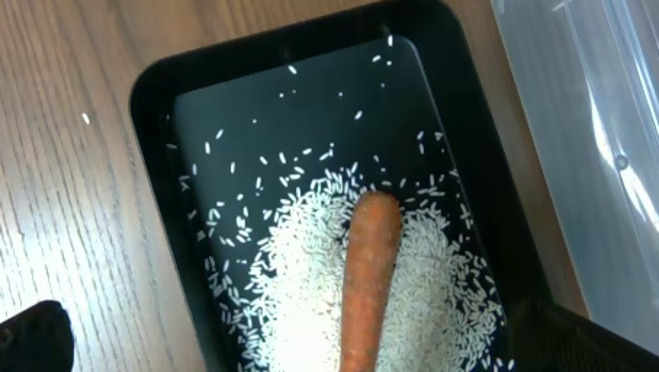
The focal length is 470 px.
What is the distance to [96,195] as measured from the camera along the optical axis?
0.849 ft

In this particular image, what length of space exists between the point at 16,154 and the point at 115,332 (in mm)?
115

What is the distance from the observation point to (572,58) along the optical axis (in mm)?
255

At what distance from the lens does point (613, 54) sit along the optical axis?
8.89 inches

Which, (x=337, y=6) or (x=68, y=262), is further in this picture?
(x=337, y=6)

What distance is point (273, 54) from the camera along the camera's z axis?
271 millimetres

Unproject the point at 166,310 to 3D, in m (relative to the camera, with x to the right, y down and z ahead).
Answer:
(-0.093, 0.071, 0.265)

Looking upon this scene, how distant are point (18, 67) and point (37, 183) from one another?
0.224ft

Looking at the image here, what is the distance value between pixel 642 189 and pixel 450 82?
11.1 cm

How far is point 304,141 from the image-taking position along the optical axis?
283 mm

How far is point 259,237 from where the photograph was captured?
27.5 cm

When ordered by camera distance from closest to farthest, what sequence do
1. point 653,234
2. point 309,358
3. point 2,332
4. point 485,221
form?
point 2,332 → point 653,234 → point 309,358 → point 485,221

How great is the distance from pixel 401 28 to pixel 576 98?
105mm

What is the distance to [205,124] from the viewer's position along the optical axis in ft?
0.888

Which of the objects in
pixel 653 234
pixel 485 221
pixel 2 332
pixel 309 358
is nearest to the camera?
pixel 2 332

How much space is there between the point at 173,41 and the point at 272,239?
131 millimetres

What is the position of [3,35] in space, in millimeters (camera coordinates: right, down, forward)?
(-188, -86, 250)

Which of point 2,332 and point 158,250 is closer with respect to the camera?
point 2,332

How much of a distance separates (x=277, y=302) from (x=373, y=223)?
2.87 inches

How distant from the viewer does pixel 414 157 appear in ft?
0.975

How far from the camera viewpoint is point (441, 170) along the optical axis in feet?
0.987

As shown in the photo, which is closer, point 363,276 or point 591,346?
point 591,346

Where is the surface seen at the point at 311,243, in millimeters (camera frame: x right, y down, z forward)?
(-12, 34, 281)
